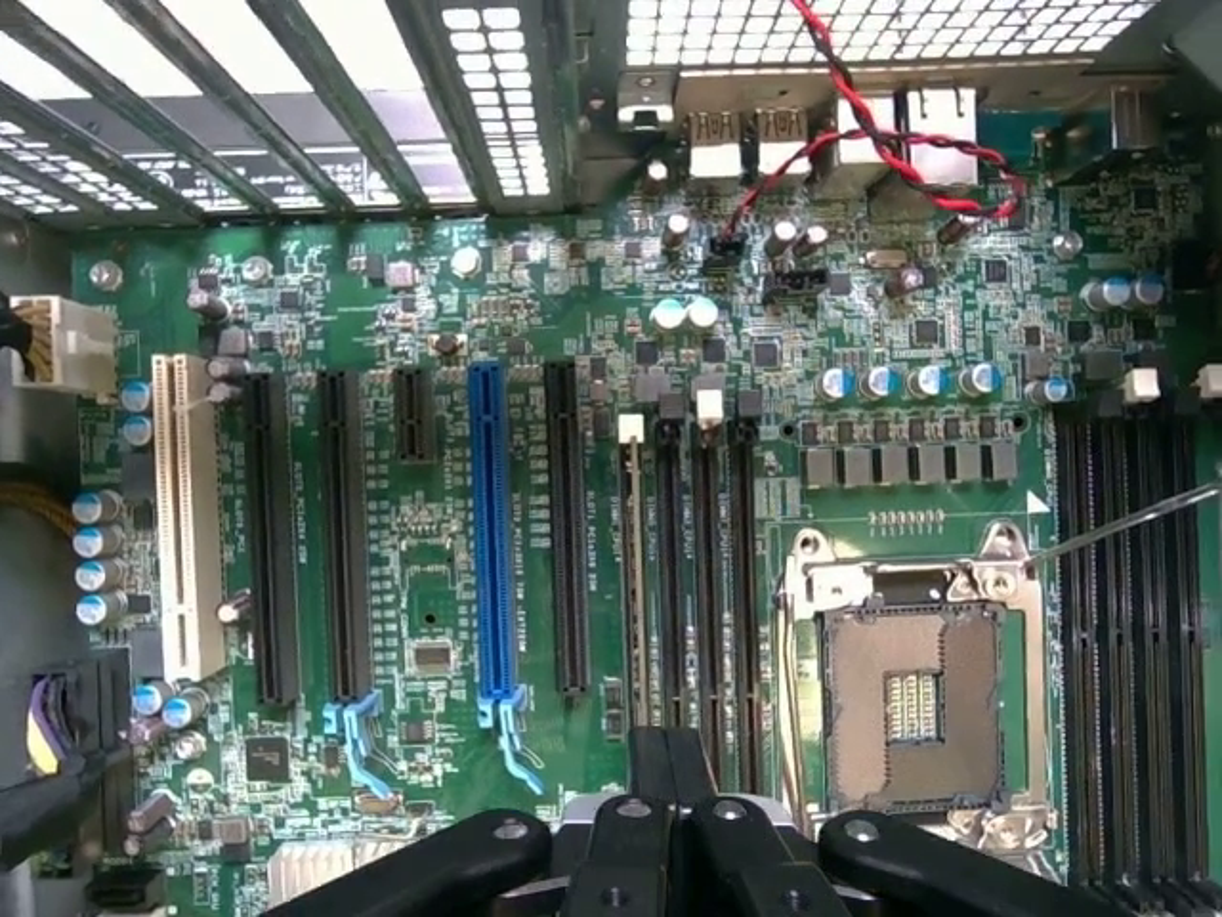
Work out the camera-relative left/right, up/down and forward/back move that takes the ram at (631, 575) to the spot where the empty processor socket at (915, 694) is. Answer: right: 82 mm, down: 35 mm, forward: 2 mm
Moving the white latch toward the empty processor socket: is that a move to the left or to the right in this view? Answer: right
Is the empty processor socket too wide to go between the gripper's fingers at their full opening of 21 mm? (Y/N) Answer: Y
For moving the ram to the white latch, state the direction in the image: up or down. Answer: up
